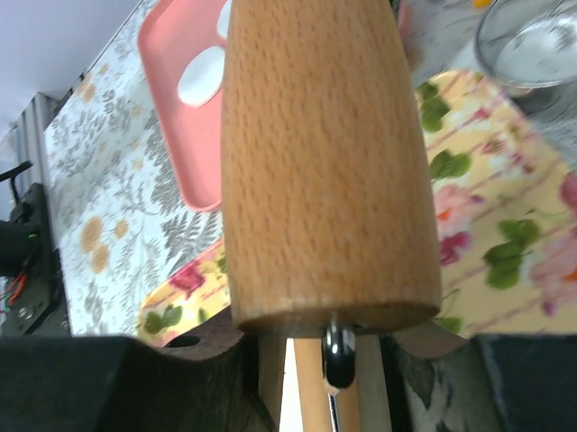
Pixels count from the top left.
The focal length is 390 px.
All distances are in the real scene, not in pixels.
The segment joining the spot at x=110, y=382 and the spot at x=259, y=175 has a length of 0.041 m.
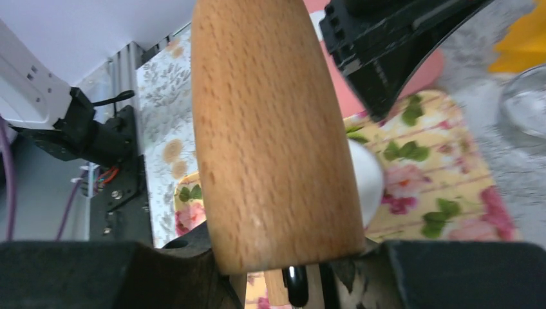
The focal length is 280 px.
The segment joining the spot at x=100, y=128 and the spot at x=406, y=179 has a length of 0.427 m.
